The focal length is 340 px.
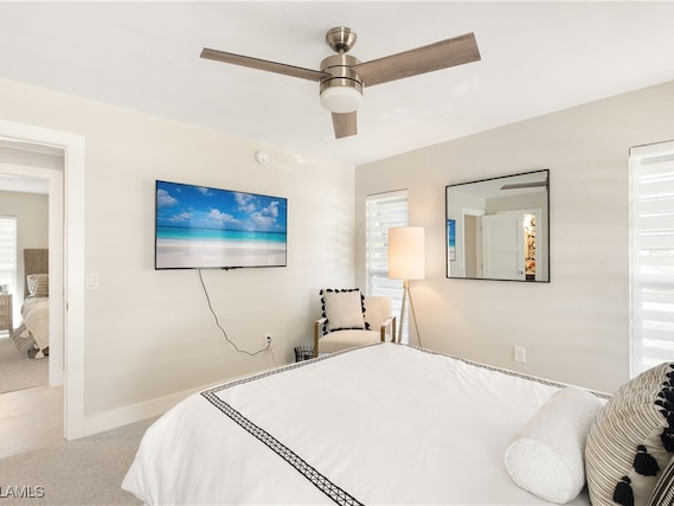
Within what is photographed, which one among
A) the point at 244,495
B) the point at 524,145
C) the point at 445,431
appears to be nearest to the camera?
the point at 244,495

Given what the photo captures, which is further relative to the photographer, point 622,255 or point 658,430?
point 622,255

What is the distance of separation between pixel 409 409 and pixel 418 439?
0.79ft

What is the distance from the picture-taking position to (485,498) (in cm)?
94

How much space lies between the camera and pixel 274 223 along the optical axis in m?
3.56

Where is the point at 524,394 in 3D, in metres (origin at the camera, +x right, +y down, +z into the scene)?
(0.90, 0.67, 1.63)

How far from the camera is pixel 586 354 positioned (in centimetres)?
261

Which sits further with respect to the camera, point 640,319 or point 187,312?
point 187,312

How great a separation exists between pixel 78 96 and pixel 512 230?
3.60 m

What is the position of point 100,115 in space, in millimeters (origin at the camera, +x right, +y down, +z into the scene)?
(-1805, -1049, 2638)

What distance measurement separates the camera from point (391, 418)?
4.53ft

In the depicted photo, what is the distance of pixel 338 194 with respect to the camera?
4.24 m

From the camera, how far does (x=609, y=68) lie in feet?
6.95

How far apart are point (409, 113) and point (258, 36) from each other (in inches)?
54.6

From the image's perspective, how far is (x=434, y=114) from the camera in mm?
2800

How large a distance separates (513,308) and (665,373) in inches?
80.5

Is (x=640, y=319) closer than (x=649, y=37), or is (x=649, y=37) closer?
(x=649, y=37)

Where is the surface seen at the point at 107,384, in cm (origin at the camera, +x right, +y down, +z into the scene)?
(-178, 102, 268)

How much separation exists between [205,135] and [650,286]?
12.3 feet

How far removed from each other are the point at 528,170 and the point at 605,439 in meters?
2.53

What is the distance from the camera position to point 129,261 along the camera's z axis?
2783 millimetres

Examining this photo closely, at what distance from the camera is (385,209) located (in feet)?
13.7

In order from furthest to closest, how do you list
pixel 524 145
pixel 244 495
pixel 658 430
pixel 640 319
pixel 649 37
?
pixel 524 145, pixel 640 319, pixel 649 37, pixel 244 495, pixel 658 430
